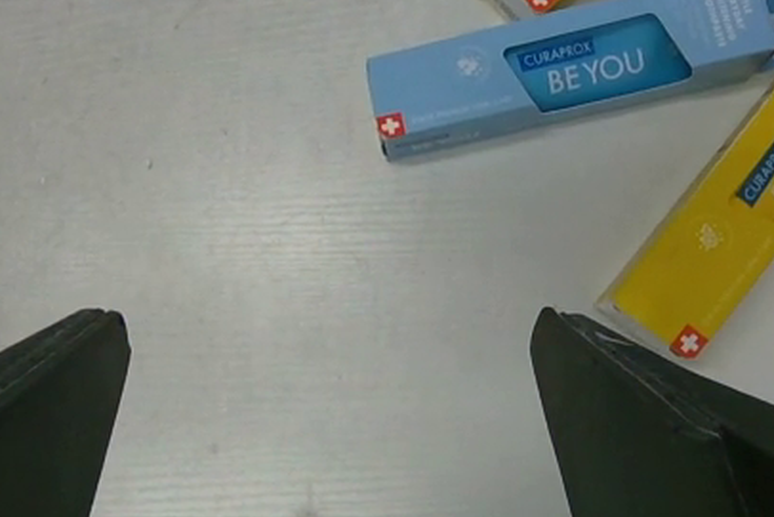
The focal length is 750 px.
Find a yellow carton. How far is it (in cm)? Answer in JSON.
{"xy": [725, 231], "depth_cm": 27.5}
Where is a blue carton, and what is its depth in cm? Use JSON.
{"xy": [696, 33], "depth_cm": 29.1}
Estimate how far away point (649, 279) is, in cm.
27.8
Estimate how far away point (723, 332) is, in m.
0.30
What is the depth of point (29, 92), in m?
0.37
